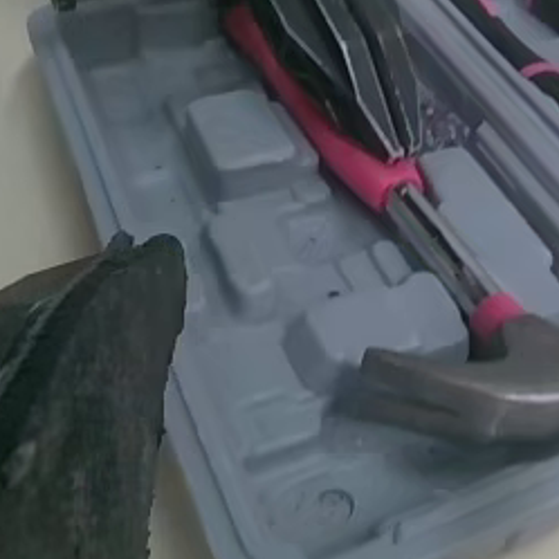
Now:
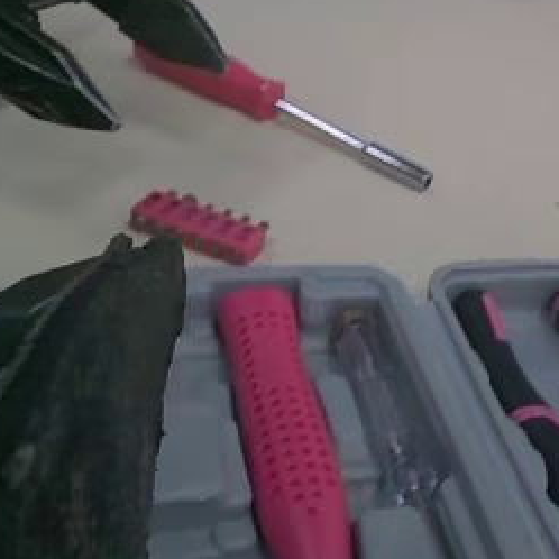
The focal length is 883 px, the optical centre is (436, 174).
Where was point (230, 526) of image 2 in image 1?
[305, 184]
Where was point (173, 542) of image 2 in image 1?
[260, 201]
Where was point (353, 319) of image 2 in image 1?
hidden
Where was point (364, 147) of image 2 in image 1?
out of view
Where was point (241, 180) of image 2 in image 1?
out of view
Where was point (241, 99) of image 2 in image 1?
out of view
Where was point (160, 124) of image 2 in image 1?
out of view
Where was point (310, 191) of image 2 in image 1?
out of view
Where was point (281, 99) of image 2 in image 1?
out of view
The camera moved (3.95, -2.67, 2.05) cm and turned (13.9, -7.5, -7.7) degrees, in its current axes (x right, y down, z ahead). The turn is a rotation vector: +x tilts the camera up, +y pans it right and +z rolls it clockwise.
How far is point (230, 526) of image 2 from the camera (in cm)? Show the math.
In image 1: (305, 184)
Lens distortion: small
With the camera's turn undone = (305, 184) rotated by (-13.9, 7.5, 7.7) degrees = (405, 391)
Disparity in x = 405 - 230 = 175 px
Pixels from centre = 405 - 436 = -31 px
Depth = (focal length × move right - pixels from centre × move ahead) / disparity = (883 × 3.95 - (-31) × 2.05) / 175 = (3487.85 - (-63.55)) / 175 = 3551.4 / 175 = 20.3 cm
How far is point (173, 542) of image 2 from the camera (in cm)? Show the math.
In image 1: (260, 201)
Lens distortion: small
With the camera's turn undone = (260, 201) rotated by (-13.9, 7.5, 7.7) degrees = (357, 402)
Disparity in x = 357 - 173 = 184 px
Pixels from centre = 357 - 436 = -79 px
Depth = (focal length × move right - pixels from centre × move ahead) / disparity = (883 × 3.95 - (-79) × 2.05) / 184 = (3487.85 - (-161.95)) / 184 = 3649.8 / 184 = 19.8 cm
